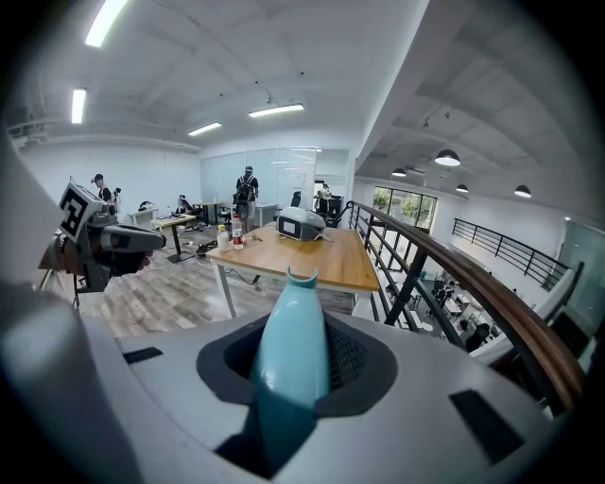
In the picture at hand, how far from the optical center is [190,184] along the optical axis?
454.6cm

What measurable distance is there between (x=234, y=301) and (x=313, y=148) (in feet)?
13.197

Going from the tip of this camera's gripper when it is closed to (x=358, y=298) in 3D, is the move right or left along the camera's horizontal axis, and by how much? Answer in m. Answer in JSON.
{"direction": "right", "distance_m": 0.306}

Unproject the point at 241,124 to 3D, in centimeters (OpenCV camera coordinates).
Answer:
(-195.0, -383.4, 371.9)

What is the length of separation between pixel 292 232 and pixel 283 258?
0.352 m

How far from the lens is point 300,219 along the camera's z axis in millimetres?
1051

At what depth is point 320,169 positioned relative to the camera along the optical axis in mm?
4844

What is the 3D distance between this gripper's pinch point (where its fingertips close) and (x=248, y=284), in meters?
1.865

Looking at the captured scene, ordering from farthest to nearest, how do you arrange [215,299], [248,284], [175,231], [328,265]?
1. [175,231]
2. [248,284]
3. [215,299]
4. [328,265]

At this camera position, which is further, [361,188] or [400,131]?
[361,188]

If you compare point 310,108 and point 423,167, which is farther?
point 423,167

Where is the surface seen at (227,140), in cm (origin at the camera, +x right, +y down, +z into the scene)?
(-257.7, -352.7, 407.1)

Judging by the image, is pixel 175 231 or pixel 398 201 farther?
pixel 398 201

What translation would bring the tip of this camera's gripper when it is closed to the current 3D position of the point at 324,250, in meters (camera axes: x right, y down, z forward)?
(0.169, 0.015, 0.858)

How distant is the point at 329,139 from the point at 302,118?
3.235ft

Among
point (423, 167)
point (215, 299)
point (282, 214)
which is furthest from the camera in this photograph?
point (423, 167)

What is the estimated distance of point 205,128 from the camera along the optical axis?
2.952m

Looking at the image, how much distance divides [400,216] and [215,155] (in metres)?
8.426

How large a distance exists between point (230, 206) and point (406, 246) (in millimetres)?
7983

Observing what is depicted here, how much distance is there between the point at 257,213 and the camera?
3.636 metres

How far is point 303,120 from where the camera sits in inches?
130.03

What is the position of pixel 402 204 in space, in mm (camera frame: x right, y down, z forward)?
(4832, -1737, 5888)

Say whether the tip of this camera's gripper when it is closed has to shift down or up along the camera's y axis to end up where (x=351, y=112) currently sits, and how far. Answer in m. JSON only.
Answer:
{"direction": "up", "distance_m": 3.419}

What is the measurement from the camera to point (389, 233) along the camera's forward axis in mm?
6374

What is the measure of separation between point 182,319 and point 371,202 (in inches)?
279.67

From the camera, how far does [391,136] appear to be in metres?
3.685

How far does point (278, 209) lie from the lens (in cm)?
417.7
